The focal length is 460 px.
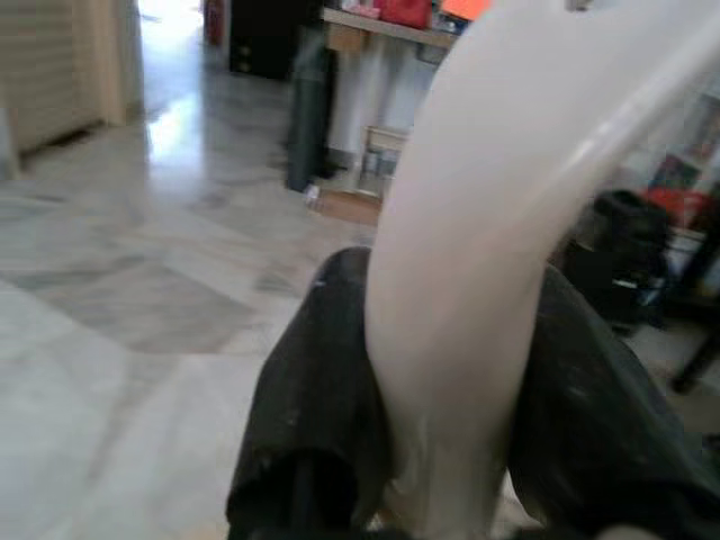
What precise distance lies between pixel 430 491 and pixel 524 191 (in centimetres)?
5.0

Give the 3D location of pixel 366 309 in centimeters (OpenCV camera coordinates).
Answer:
(0.1, 0.7, 6.5)

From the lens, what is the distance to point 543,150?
0.243 feet

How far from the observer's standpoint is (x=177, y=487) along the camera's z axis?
818 mm

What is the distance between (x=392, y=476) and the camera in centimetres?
6.5

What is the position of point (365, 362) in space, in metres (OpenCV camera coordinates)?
(0.001, 0.014, 0.063)

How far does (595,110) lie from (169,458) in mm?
956

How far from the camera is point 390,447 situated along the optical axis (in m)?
0.064

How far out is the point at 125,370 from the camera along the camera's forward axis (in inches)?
38.71

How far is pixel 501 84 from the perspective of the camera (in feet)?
0.251

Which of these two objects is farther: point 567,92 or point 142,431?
point 142,431

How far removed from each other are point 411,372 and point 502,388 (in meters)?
0.013

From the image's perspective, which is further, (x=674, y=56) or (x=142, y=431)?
(x=142, y=431)

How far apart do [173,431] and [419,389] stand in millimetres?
964

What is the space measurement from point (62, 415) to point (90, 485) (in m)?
0.159

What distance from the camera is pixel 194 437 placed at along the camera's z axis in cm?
88.9

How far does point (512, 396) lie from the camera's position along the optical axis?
62mm

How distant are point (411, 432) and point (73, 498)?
958mm

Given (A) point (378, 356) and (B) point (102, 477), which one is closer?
(A) point (378, 356)

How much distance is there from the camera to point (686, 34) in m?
0.066

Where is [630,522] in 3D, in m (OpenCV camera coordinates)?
(0.043, 0.041, 0.073)
